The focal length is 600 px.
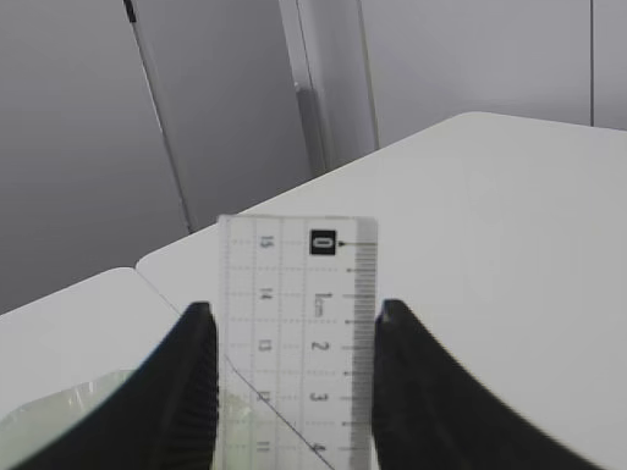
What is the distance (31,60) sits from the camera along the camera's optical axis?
991mm

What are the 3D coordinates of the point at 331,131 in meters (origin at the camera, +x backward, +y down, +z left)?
(-1.441, -0.252, -0.045)

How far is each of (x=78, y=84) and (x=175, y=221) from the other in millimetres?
325

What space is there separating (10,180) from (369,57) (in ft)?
2.356

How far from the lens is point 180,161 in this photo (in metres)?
1.184

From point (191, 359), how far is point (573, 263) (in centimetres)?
53.3

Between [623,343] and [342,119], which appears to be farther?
[342,119]

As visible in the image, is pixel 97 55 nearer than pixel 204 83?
Yes

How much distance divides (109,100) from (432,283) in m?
0.750

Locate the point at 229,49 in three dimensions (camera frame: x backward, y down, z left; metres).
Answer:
(-1.177, -0.372, 0.169)

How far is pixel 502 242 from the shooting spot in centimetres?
61.9

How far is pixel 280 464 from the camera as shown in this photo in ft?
0.409

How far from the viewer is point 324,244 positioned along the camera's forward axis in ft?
0.407

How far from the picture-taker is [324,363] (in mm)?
125

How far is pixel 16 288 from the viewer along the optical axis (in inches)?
44.20

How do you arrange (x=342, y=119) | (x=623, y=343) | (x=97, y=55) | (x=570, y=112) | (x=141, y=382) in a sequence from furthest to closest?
1. (x=342, y=119)
2. (x=97, y=55)
3. (x=570, y=112)
4. (x=623, y=343)
5. (x=141, y=382)

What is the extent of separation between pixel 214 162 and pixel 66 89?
0.320 m

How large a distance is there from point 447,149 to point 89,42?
2.099ft

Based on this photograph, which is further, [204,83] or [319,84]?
[319,84]

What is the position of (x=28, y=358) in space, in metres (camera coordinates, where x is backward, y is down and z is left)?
(-0.591, 0.120, 0.277)

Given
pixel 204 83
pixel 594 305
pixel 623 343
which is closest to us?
pixel 623 343

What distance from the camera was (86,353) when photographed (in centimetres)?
57.9

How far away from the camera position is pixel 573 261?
56.4 cm
